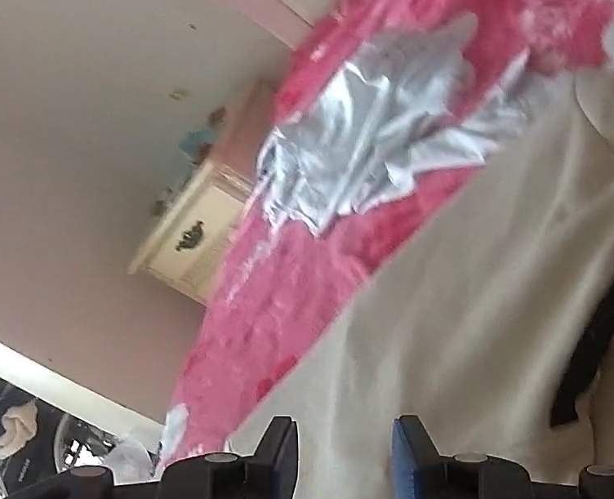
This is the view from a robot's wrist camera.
Operator: Where along the depth axis is pixel (109,12), counting from the camera (millimeters)? Tell me briefly.
Robot: Estimated at 1595 mm.
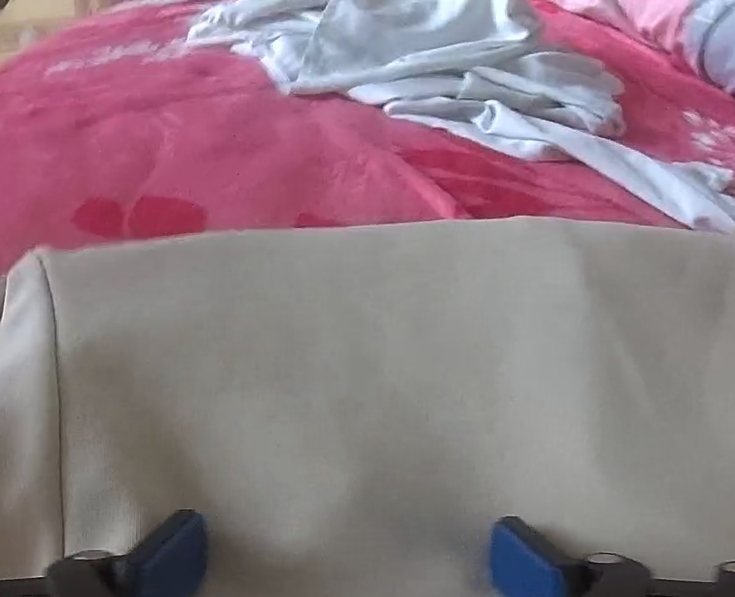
Operator: Where along the depth axis is pixel (313,244), counting from the camera (millimeters)? Tell me briefly.
Robot: Estimated at 225 mm.
